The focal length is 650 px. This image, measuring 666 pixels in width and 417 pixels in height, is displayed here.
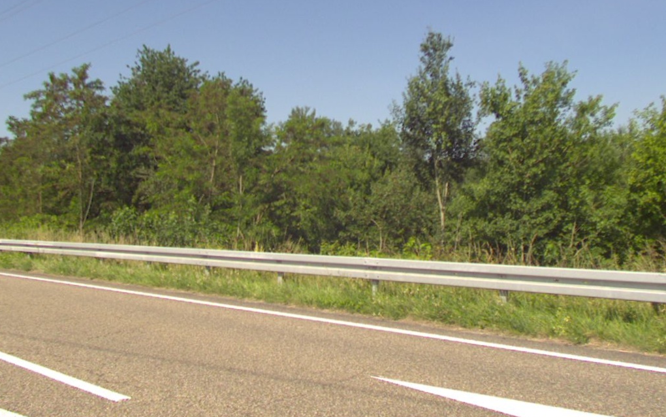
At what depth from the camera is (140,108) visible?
119ft

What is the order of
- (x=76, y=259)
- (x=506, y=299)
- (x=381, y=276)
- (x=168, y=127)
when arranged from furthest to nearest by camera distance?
(x=168, y=127), (x=76, y=259), (x=381, y=276), (x=506, y=299)

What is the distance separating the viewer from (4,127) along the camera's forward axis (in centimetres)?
3932

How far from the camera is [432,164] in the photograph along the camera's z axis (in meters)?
16.6

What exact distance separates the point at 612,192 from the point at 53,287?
43.7 ft

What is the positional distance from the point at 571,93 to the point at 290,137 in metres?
10.9

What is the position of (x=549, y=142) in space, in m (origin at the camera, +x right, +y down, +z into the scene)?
(4.99, -1.50, 15.50)

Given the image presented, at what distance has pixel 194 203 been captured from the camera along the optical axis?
22.4 meters

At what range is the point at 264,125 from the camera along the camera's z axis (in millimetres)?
21754

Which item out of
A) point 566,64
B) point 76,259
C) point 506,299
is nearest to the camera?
point 506,299

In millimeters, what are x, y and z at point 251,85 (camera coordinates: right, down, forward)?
(-5378, -7742, 42047)

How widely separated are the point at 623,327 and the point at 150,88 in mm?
34782

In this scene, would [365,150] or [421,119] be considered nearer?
[421,119]

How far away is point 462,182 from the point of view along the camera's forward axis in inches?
652

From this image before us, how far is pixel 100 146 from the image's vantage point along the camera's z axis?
37661mm

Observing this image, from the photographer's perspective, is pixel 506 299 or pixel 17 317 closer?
pixel 506 299

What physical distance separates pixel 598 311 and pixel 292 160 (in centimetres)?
1879

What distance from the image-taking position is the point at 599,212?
15.6 meters

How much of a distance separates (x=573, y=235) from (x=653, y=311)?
1133 cm

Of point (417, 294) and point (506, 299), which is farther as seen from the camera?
point (417, 294)

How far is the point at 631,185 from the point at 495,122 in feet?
13.5

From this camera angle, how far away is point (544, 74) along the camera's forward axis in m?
15.9

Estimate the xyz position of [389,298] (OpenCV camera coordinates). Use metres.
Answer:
(0.78, 1.23, 9.28)
